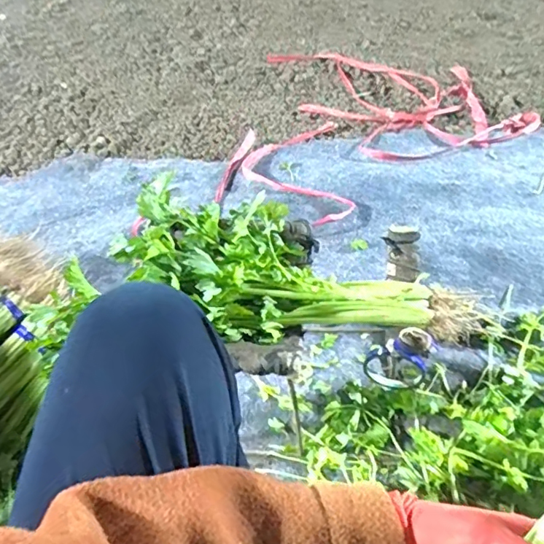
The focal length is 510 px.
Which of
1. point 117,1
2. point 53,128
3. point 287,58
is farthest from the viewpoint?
point 117,1

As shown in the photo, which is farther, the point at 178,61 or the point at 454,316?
the point at 178,61

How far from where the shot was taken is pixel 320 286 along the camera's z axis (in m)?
0.664

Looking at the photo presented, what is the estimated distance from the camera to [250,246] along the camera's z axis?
27.21 inches

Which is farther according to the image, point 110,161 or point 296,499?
point 110,161

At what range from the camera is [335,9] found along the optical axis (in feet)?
6.075

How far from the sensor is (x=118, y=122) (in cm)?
140.9

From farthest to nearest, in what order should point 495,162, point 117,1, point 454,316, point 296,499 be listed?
point 117,1
point 495,162
point 454,316
point 296,499

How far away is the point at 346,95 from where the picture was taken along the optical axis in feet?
4.660

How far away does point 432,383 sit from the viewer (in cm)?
82.0

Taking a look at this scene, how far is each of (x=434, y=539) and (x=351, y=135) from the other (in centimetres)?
109.9

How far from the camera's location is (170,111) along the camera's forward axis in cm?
144.5

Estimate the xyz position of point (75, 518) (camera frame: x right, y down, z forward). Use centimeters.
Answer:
(-10.9, 13.6, 28.5)

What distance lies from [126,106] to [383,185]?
819mm

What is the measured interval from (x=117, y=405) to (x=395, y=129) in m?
1.098

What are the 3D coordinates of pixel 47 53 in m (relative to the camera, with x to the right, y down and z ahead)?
(-0.802, -0.781, 1.839)

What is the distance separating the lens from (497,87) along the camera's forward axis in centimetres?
141.3

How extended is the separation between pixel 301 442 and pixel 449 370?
10.67 inches

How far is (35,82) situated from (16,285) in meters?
1.075

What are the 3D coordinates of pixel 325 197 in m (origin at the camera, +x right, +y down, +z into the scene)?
(0.116, -0.162, 1.115)

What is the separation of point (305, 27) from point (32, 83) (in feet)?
3.048

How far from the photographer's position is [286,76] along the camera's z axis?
1.512m
